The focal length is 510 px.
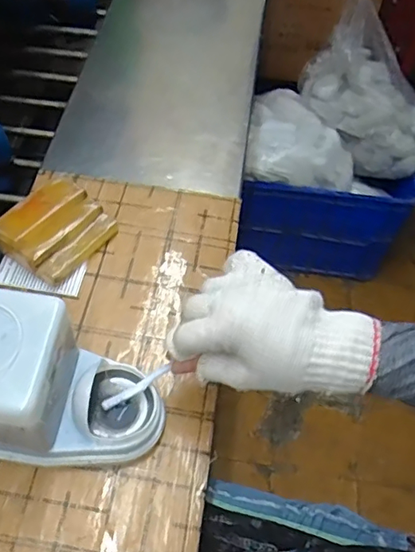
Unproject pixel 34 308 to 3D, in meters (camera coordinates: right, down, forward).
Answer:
(-0.124, 0.023, 0.358)

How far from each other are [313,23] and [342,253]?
0.586 metres

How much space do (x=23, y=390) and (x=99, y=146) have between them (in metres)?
0.400

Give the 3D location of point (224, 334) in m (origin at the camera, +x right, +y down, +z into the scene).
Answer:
(0.011, 0.041, 0.351)

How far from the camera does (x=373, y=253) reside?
1532 mm

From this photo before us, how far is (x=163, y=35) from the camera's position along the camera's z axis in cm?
84.0

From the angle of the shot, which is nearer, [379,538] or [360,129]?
[379,538]

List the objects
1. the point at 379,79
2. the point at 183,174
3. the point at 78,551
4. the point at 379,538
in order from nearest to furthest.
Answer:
the point at 78,551 → the point at 379,538 → the point at 183,174 → the point at 379,79

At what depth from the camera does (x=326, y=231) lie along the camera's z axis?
1476mm

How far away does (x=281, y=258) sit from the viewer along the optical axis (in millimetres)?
1567

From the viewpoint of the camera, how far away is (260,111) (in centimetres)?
134.1

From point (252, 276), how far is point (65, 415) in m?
0.177

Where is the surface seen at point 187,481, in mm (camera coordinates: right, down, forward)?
(-16, 165, 393)

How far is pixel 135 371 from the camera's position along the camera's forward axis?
41.6 centimetres

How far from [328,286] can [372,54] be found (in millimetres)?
626

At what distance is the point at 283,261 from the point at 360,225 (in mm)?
237

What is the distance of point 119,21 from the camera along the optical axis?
877 millimetres

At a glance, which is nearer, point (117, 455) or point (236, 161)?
point (117, 455)

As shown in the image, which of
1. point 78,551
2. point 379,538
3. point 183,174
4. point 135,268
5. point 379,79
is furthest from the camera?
point 379,79

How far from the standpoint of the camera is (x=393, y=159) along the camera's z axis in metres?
1.437

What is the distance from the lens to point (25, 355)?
0.336 meters

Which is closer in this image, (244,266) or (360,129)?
(244,266)

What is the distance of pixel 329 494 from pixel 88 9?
1.070 meters
